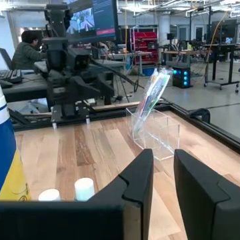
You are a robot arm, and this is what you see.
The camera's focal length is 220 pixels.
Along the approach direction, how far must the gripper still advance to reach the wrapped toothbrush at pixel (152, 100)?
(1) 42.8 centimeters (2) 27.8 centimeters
(1) 42.8 centimeters
